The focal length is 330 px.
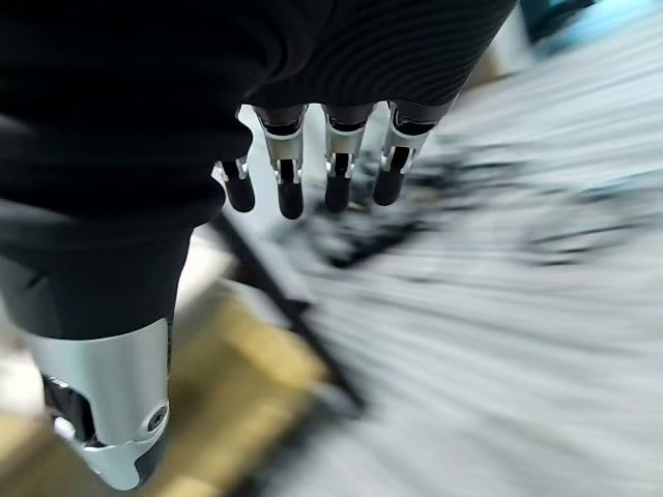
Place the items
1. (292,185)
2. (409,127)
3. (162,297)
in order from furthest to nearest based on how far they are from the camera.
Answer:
1. (292,185)
2. (409,127)
3. (162,297)

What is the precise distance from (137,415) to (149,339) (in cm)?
1.9

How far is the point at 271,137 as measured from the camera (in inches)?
5.24

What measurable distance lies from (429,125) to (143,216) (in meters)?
0.10

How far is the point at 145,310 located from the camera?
0.199ft

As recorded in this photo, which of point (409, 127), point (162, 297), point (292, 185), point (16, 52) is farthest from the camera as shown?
point (292, 185)

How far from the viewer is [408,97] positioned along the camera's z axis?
0.08m

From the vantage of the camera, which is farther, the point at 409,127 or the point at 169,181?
the point at 409,127

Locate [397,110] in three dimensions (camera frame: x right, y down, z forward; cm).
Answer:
(2.6, -4.9, 10.5)

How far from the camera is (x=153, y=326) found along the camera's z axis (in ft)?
0.21

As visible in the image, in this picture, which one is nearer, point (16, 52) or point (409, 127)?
point (16, 52)

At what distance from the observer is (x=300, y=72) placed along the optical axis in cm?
6.9

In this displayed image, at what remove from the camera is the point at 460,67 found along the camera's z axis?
0.07m

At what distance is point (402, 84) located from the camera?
0.250ft

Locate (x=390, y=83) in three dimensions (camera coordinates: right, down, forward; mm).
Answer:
(17, -42, 75)

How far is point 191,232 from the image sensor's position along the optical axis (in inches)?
2.43

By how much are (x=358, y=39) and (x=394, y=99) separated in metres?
0.02

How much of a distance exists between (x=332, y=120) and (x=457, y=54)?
62mm

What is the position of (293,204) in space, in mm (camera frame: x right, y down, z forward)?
(-12, -33, 179)

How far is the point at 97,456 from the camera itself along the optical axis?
0.232ft

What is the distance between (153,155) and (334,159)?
114mm

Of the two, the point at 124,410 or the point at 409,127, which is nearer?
the point at 124,410
